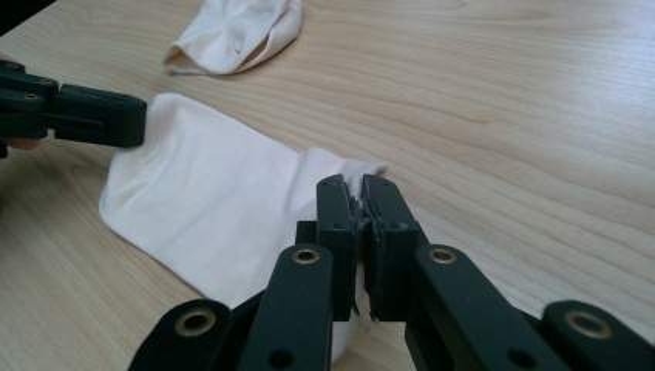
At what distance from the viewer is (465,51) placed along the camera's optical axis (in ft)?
0.632

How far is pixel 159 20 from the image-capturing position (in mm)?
294

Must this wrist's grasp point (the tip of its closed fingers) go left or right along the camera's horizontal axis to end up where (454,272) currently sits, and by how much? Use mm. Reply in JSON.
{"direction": "right", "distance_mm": 17}

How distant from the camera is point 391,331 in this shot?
0.390ft

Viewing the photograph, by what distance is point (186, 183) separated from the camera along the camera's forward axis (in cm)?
17.5

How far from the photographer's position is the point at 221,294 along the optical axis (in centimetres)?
12.6

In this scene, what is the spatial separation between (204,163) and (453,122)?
13.0 cm

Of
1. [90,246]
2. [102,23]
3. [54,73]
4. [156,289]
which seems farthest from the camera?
[102,23]

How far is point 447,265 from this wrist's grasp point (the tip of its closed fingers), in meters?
0.047

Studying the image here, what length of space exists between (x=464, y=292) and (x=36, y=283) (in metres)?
0.200

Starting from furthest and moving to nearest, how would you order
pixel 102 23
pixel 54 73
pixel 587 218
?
pixel 102 23
pixel 54 73
pixel 587 218

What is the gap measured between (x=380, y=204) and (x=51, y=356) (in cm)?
15.7

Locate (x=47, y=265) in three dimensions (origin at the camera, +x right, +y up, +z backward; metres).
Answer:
(-0.142, -0.041, -0.170)

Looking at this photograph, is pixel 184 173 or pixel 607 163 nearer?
pixel 607 163

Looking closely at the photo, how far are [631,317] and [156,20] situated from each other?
1.194 ft

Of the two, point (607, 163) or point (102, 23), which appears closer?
point (607, 163)

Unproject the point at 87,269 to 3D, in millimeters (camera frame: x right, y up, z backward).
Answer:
(-117, -41, -163)

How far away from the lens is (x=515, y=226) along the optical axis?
0.434 ft

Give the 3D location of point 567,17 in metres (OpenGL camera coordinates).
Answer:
(0.138, 0.096, -0.191)

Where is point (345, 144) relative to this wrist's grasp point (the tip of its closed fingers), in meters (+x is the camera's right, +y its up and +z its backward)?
(0.001, 0.027, -0.061)

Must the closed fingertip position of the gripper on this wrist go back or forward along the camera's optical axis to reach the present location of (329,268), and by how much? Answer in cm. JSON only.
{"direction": "back", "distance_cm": 4.5}

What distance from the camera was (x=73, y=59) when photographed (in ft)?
0.943

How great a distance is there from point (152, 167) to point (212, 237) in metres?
0.066

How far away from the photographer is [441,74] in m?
0.186

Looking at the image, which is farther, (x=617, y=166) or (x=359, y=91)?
(x=359, y=91)

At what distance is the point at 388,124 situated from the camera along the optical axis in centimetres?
17.5

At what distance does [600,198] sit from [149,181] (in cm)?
21.0
